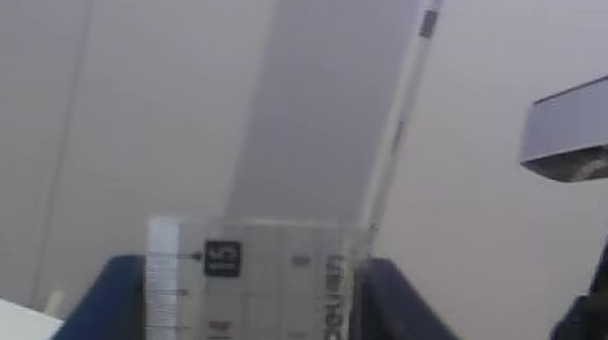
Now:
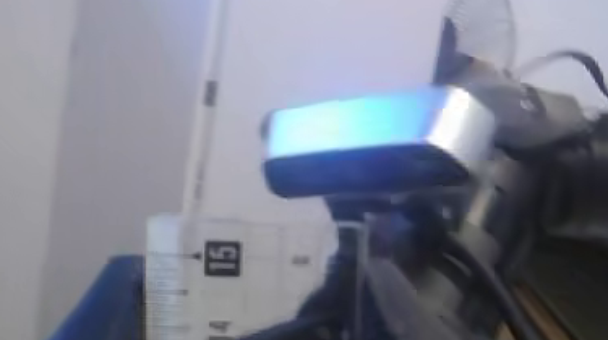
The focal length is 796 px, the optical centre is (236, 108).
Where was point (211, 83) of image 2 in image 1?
[431, 14]
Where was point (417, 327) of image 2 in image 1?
on the gripper
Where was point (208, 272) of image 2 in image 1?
moved
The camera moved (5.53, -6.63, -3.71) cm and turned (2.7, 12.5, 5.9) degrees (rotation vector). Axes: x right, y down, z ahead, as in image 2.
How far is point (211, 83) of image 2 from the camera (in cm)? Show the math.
In image 1: (431, 14)
Lens distortion: small
Without the rotation = (431, 14) rotated by (-2.7, -12.5, -5.9) degrees = (245, 44)
Disparity in y = 44 − 83 = -39 px
Pixels from centre = 44 − 108 = -64 px
Depth = (focal length × move down − pixels from centre × move ahead) ÷ disparity = (796 × (-6.63) − (-64) × (-3.71)) ÷ (-39) = (-5277.48 − 237.44) ÷ (-39) = -5514.92 ÷ (-39) = 141.4 cm
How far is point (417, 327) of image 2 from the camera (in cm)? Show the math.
In image 1: it moves with the camera, so can't triangulate
Depth by eye ≈ 9.2 cm
